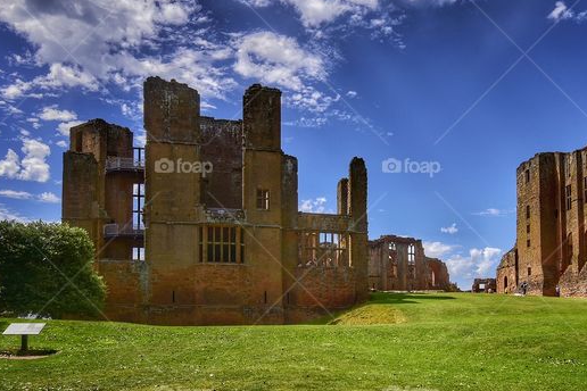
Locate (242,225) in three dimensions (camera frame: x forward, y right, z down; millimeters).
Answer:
(42608, -3356, 2101)

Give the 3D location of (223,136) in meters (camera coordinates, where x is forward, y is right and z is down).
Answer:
(49.55, -5.43, -4.71)

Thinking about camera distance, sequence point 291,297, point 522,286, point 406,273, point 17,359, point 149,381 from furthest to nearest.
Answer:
point 406,273 → point 522,286 → point 291,297 → point 17,359 → point 149,381

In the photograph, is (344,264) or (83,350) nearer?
(83,350)

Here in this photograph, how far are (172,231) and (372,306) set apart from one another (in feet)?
46.4

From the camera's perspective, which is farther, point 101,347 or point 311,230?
point 311,230

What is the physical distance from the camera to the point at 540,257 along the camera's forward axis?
180ft

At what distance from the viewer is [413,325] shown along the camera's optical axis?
25.1 m

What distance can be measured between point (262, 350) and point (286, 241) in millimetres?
25600

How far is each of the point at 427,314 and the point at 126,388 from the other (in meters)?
22.4

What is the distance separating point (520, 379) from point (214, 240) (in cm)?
3074

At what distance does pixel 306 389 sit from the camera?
1242 cm

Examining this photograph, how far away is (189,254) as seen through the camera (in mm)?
41461

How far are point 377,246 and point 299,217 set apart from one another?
2399 centimetres

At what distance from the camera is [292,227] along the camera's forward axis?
145ft

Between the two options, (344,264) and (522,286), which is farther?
(522,286)

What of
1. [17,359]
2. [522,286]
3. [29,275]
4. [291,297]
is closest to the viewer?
[17,359]

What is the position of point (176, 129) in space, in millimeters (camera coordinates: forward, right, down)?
(41998, -7649, -4484)

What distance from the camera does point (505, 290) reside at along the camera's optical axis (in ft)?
209

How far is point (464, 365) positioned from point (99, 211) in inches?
1248

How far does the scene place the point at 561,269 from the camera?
5316cm

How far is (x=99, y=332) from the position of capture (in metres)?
24.0

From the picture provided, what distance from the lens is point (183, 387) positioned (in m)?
12.9
